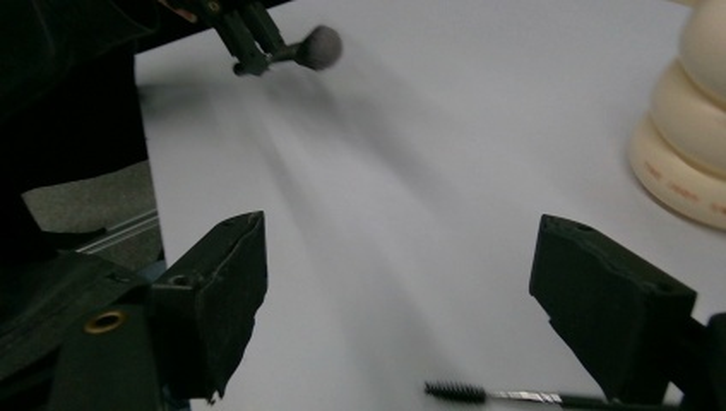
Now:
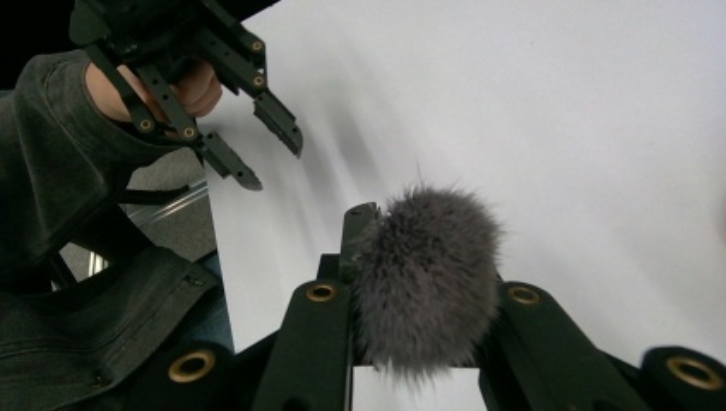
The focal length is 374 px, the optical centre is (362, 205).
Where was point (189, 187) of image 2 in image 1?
[106, 230]
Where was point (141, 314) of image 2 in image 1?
[48, 310]
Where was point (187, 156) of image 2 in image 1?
[108, 197]
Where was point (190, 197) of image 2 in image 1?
[107, 241]
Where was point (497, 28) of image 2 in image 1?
[435, 46]
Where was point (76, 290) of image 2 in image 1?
out of view
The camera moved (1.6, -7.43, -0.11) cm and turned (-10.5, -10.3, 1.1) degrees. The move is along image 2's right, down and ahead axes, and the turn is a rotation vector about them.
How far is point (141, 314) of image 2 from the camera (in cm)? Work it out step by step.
Same point in image 1: (48, 310)
Lens distortion: small
Without the rotation = (48, 310) rotated by (10.5, 10.3, -1.1) degrees = (157, 235)
Disparity in y = 235 - 314 = -79 px
Pixels from centre = 235 - 205 = 30 px
Depth = (focal length * move down - pixels from centre * move ahead) / disparity = (374 * (-7.43) - 30 * (-0.11)) / (-79) = (-2778.82 - (-3.3)) / (-79) = -2775.52 / (-79) = 35.1 cm
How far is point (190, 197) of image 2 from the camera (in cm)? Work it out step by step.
Same point in image 1: (107, 241)
Lens distortion: small
Without the rotation = (107, 241) rotated by (10.5, 10.3, -1.1) degrees = (196, 176)
Disparity in y = 176 - 197 = -21 px
Pixels from centre = 176 - 205 = -29 px
Depth = (focal length * move down - pixels from centre * move ahead) / disparity = (374 * (-7.43) - (-29) * (-0.11)) / (-21) = (-2778.82 - 3.19) / (-21) = -2782.01 / (-21) = 132.5 cm
